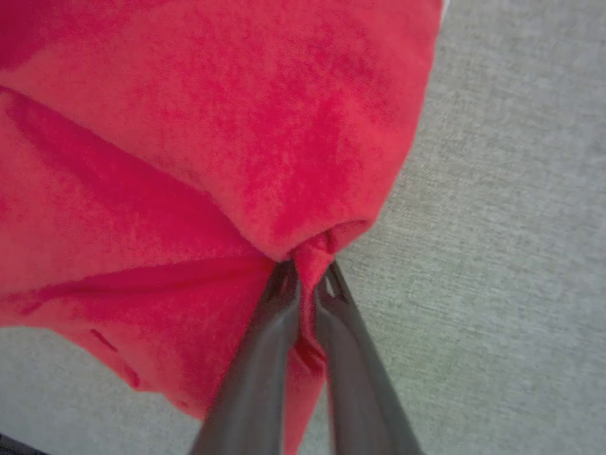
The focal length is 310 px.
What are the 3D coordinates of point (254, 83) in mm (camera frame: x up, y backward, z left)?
(44, -93, 14)

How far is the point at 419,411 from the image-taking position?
10.8 cm

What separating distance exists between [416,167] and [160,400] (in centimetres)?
12.7

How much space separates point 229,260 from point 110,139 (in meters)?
0.054

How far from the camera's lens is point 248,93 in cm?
9.4

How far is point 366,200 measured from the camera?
0.090m

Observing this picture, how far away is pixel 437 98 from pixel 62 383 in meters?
0.177

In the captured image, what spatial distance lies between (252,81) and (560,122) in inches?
3.79

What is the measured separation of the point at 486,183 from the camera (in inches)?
3.89

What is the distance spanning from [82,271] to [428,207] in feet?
0.384

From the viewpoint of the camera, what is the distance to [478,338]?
0.104 meters

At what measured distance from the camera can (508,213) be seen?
0.326 feet

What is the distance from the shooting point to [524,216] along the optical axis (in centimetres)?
9.9

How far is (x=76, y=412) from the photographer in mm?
125

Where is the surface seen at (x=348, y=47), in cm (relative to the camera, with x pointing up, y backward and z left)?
(5.2, -9.0, -1.3)

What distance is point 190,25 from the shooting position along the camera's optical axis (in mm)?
92

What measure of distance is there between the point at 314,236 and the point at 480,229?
5.3 centimetres

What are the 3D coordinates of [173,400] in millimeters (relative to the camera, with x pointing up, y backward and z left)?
(-61, -108, 46)
